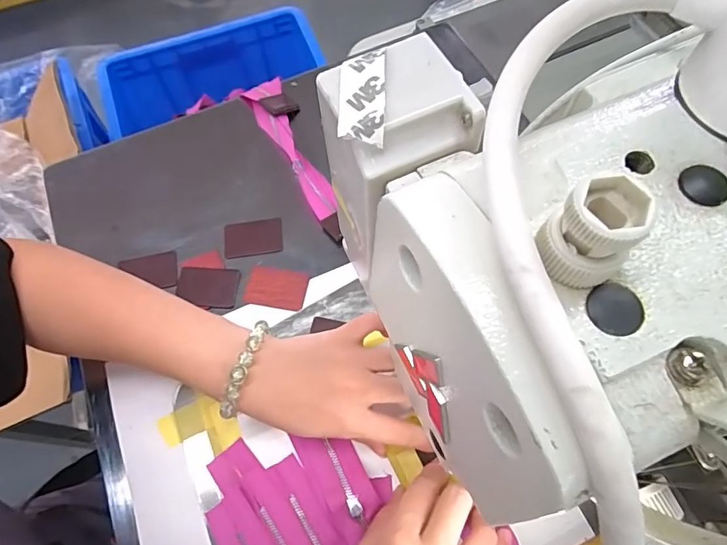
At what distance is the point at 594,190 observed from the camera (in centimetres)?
10.0

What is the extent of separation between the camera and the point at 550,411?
100mm

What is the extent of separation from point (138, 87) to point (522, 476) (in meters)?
0.948

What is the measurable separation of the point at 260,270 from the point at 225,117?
18.3 cm

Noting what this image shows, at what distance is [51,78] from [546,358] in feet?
2.624

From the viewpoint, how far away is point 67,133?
65.3 cm

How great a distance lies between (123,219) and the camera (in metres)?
0.434

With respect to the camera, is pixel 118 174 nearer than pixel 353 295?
No

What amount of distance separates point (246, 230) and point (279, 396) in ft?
0.585

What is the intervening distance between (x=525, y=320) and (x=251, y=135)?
420 millimetres

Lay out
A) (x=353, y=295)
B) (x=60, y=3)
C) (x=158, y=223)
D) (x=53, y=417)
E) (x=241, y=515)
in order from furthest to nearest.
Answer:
(x=60, y=3)
(x=53, y=417)
(x=158, y=223)
(x=353, y=295)
(x=241, y=515)

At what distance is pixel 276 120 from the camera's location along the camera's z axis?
0.466 m

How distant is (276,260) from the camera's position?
0.412m

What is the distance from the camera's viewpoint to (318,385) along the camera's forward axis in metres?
0.309

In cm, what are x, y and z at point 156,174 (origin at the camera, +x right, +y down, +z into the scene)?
(-20.4, -9.6, 45.8)

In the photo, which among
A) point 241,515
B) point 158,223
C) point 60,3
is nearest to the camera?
point 241,515

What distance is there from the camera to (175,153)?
466mm

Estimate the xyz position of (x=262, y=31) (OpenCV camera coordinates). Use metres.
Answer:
(-0.180, -0.432, 0.831)

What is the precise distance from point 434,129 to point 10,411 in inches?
21.93

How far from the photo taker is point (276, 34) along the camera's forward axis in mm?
840

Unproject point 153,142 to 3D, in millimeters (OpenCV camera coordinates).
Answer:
(-214, -133, 473)

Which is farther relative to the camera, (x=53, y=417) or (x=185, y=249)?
(x=53, y=417)

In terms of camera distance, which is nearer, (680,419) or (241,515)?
(680,419)
